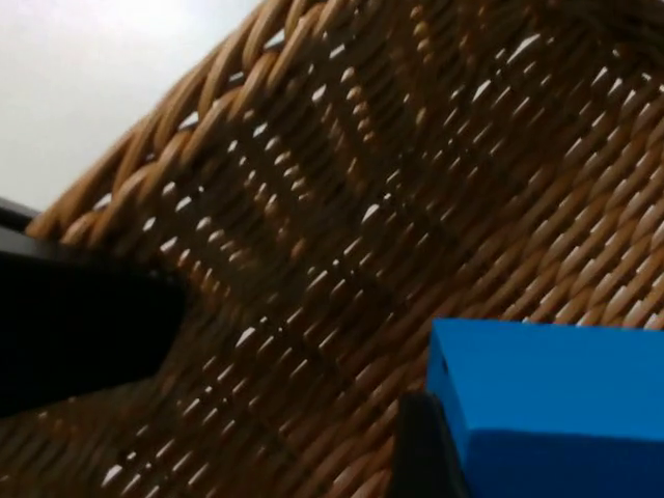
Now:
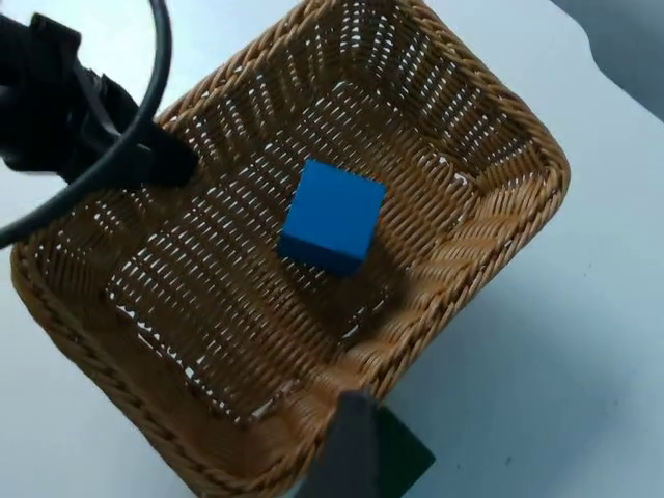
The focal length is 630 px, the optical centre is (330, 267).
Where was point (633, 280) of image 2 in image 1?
out of view
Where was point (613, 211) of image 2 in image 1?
out of view
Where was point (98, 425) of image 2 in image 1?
out of view
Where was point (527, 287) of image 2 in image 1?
out of view
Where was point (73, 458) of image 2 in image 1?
out of view
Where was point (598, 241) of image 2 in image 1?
out of view
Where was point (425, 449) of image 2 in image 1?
out of view
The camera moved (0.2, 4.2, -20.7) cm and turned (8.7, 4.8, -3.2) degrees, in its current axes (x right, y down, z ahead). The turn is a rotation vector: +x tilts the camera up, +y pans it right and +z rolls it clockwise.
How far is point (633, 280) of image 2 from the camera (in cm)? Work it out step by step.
Match in image 1: out of view, so can't triangulate
Depth ≈ 51.7 cm
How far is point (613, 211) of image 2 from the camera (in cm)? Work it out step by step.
Match in image 1: out of view, so can't triangulate
Depth ≈ 54.0 cm
